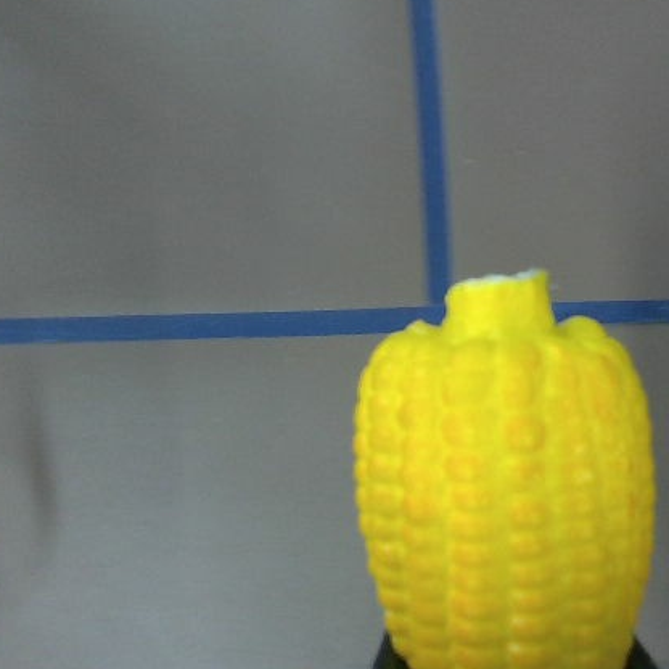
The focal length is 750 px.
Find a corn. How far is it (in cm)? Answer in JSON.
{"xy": [504, 454], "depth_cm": 10.6}
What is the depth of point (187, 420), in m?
0.292
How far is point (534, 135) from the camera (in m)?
0.288
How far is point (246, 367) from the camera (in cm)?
29.1
